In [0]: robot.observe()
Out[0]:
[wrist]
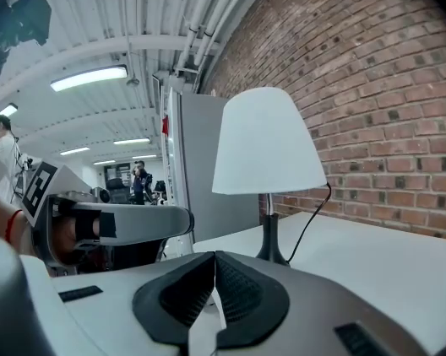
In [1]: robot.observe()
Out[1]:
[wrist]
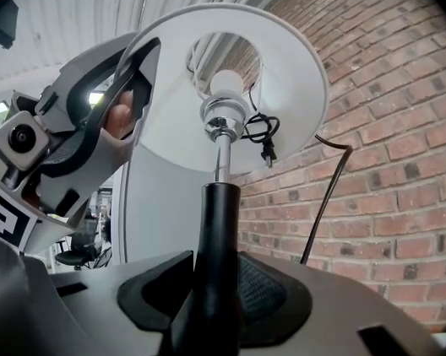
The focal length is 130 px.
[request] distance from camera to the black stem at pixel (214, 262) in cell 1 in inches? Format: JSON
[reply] {"estimate_in": 3.4}
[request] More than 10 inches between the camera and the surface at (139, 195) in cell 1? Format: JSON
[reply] {"estimate": true}
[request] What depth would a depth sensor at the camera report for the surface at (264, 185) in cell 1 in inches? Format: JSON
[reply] {"estimate_in": 21.9}
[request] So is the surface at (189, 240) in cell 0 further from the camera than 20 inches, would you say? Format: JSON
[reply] {"estimate": true}
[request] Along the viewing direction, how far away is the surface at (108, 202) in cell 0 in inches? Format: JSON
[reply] {"estimate_in": 5.0}
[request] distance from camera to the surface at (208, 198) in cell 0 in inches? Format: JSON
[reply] {"estimate_in": 28.8}
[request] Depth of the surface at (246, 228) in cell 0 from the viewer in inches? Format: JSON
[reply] {"estimate_in": 33.5}
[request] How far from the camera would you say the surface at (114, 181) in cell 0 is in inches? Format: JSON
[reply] {"estimate_in": 73.9}
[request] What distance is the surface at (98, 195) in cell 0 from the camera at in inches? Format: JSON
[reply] {"estimate_in": 4.4}
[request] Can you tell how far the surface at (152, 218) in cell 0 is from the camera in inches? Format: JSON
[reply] {"estimate_in": 3.2}
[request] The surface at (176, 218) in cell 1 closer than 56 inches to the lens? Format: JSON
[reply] {"estimate": true}
